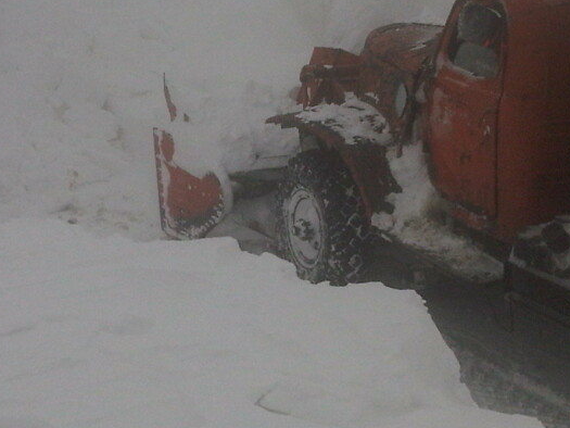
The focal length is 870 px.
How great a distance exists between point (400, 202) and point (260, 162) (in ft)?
5.03

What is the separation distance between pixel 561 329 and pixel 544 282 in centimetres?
32

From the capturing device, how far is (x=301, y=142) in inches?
240

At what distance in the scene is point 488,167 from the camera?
4644 mm

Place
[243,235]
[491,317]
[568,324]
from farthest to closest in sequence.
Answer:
[243,235] → [491,317] → [568,324]

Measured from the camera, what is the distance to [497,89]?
4550 mm

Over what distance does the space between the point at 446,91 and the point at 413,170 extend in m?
0.59

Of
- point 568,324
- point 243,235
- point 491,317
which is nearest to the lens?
point 568,324

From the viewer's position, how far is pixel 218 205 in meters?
6.33

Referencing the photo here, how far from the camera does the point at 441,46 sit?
199 inches

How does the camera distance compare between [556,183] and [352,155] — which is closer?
[556,183]

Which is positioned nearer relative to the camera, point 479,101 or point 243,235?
point 479,101

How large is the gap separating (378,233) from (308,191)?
0.61m

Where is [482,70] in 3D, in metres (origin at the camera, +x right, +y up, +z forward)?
(1.04, 0.76, 4.68)

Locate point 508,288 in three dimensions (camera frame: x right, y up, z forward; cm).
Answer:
(111, -37, 440)

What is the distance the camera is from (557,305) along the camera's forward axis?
4.11 m

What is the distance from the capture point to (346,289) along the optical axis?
13.6 feet

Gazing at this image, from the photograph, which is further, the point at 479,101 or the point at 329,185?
the point at 329,185

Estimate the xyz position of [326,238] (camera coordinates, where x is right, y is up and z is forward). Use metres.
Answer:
(0.26, -0.16, 5.57)

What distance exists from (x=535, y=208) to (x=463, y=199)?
50 cm

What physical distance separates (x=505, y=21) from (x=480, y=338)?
1815mm

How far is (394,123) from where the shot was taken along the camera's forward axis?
222 inches

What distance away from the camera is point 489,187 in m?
4.65
